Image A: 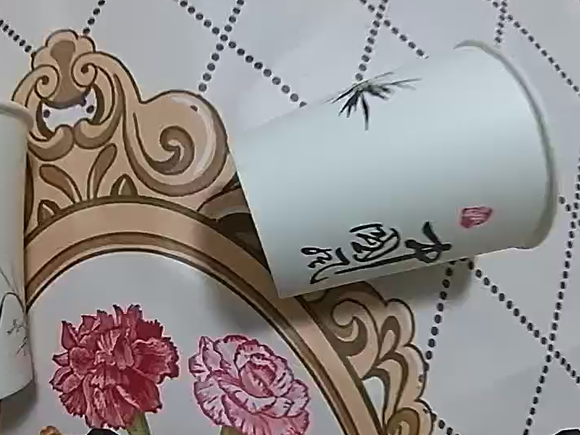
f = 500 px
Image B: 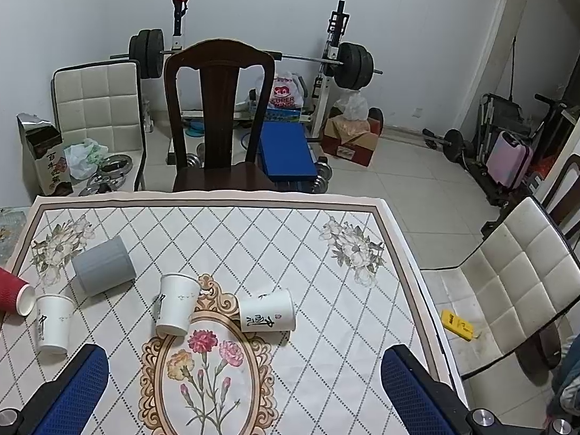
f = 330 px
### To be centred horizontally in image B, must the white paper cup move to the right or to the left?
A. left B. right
B.

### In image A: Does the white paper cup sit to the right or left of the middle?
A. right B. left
A.

